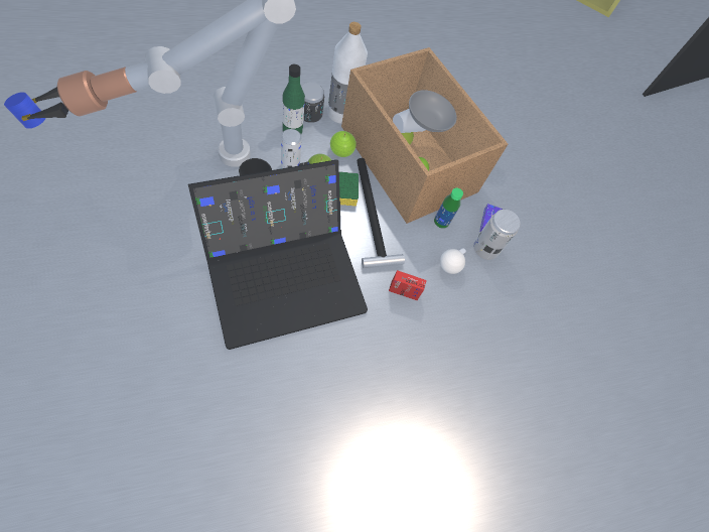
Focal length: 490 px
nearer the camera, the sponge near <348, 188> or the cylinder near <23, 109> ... The cylinder.
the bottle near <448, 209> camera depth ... 1.29 metres.
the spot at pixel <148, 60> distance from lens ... 1.04 metres.
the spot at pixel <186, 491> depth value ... 1.01 metres.
